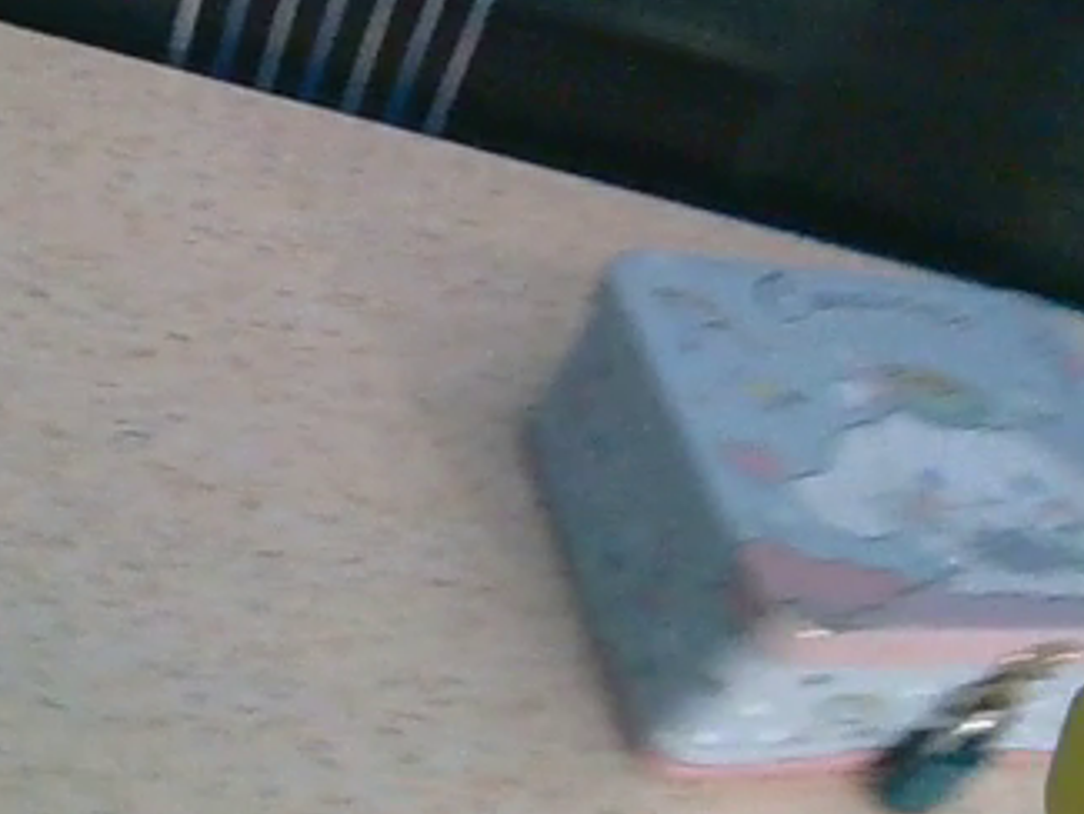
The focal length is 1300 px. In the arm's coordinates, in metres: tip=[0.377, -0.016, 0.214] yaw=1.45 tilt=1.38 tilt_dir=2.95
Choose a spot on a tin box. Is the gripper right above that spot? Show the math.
Tin box: pixel (872, 505)
Going straight down, the gripper lands: below the picture
Offset right in the picture ≈ 0.168 m
Offset up in the picture ≈ 0.170 m
Picture right, in the arm's axes = (cos(yaw), sin(yaw)) = (cos(1.45), sin(1.45)) = (0.121, 0.993)
Picture up, in the arm's axes = (-sin(yaw), cos(yaw)) = (-0.993, 0.121)
Move = offset right × picture right + offset up × picture up = 0.168 × (0.121, 0.993) + 0.170 × (-0.993, 0.121) = (-0.148, 0.187) m
Target = tip + move = (0.377, -0.016) + (-0.148, 0.187) = (0.229, 0.171) m
Distance to move = √((-0.148)² + 0.187²) = 0.238 m
Lined up (within 0.02 m)? 0.238 ≥ 0.02, so no
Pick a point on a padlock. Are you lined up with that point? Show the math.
Padlock: pixel (942, 758)
Going straight down, the gripper lands: below the picture
Offset right in the picture ≈ 0.210 m
Offset up in the picture ≈ 0.136 m
Picture right, in the arm's axes = (cos(yaw), sin(yaw)) = (cos(1.45), sin(1.45)) = (0.121, 0.993)
Picture up, in the arm's axes = (-sin(yaw), cos(yaw)) = (-0.993, 0.121)
Move = offset right × picture right + offset up × picture up = 0.210 × (0.121, 0.993) + 0.136 × (-0.993, 0.121) = (-0.110, 0.225) m
Target = tip + move = (0.377, -0.016) + (-0.110, 0.225) = (0.267, 0.209) m
Distance to move = √((-0.110)² + 0.225²) = 0.250 m
Lined up (within 0.02 m)? 0.250 ≥ 0.02, so no
